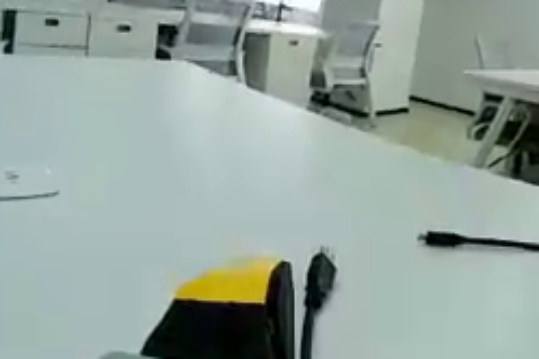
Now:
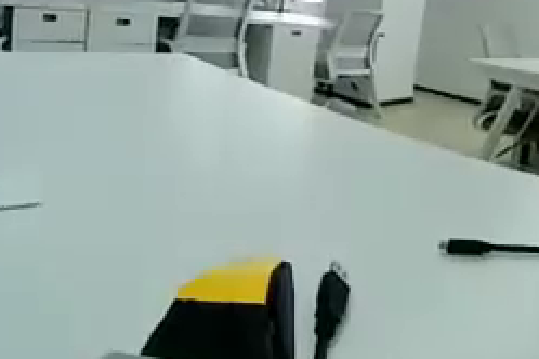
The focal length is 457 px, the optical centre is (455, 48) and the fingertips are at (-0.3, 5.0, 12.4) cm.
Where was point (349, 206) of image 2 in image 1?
[344, 206]
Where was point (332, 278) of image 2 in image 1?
[321, 259]
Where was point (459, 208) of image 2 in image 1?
[446, 210]
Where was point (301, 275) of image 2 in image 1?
[298, 263]
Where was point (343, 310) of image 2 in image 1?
[329, 286]
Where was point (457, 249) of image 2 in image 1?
[435, 241]
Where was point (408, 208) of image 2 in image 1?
[398, 209]
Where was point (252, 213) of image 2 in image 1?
[251, 214]
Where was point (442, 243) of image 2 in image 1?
[421, 235]
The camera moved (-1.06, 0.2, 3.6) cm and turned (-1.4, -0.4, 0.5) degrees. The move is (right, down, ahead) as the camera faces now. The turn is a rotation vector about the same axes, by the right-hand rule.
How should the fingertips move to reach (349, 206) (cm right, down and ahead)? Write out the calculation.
In image 1: (344, 206)
Lens distortion: too large to triangulate
Estimated depth ~ 34.2 cm
Right of the camera ~ -8.4 cm
Down from the camera ~ 12.6 cm
Offset = (right, down, depth) - fingertips = (-8.4, 12.6, 34.2) - (-0.3, 5.0, 12.4) = (-8.1, 7.6, 21.8) cm
Is that point where the fingertips would close? no
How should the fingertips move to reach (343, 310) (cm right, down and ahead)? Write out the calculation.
In image 1: (329, 286)
Lens distortion: too large to triangulate
Estimated depth ~ 19.5 cm
Right of the camera ~ -5.6 cm
Down from the camera ~ 13.0 cm
Offset = (right, down, depth) - fingertips = (-5.6, 13.0, 19.5) - (-0.3, 5.0, 12.4) = (-5.3, 8.0, 7.1) cm
Is that point where the fingertips would close? no
